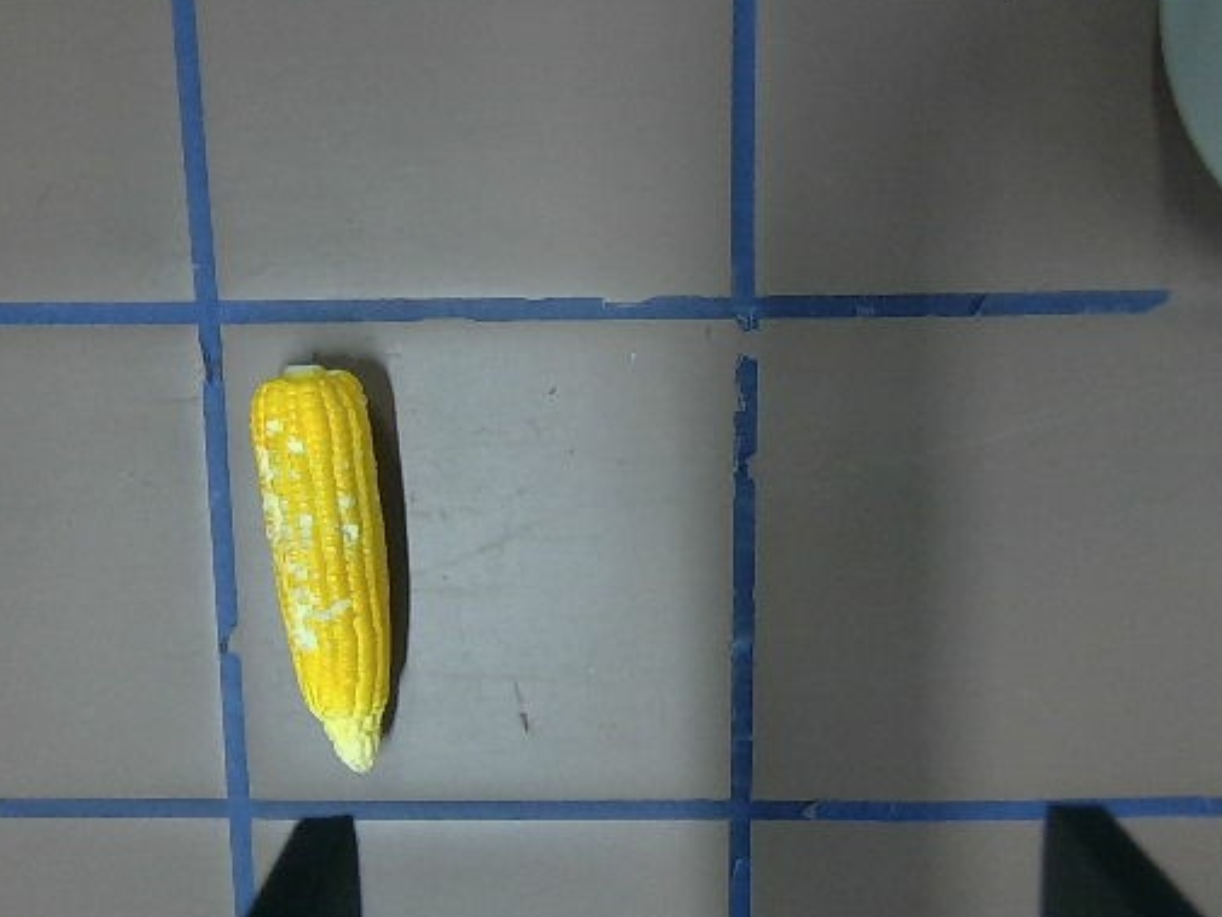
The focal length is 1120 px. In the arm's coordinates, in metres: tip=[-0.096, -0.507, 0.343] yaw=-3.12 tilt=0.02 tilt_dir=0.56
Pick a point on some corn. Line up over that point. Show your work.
Corn: at (315, 456)
Where the gripper would land: (647, 469)
Gap right in the image ≈ -0.138 m
Gap up in the image ≈ 0.015 m
Image right, in the arm's axes = (cos(yaw), sin(yaw)) = (cos(-3.12), sin(-3.12)) = (-1.000, -0.022)
Image up, in the arm's axes = (-sin(yaw), cos(yaw)) = (0.022, -1.000)
Move = gap right * image right + gap up * image up = -0.138 * (-1.000, -0.022) + 0.015 * (0.022, -1.000) = (0.138, -0.012) m
New position = tip + move = (-0.096, -0.507) + (0.138, -0.012) = (0.042, -0.519) m
Distance to move = sqrt(0.138^2 + (-0.012)^2) = 0.139 m
Lined up to begin with (within 0.02 m)? 0.139 >= 0.02, so no
